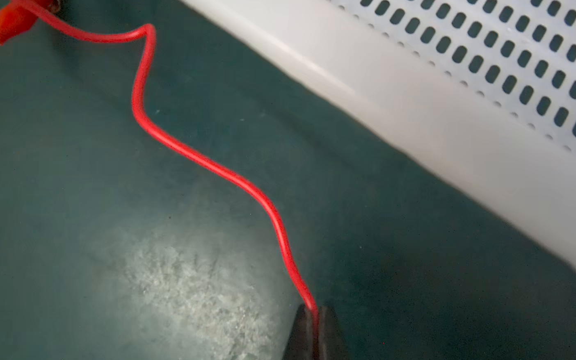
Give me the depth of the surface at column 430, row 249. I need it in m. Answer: 0.132
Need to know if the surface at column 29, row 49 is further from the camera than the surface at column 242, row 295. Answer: Yes
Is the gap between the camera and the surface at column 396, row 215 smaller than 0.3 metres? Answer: Yes
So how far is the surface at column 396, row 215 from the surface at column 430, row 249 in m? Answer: 0.022
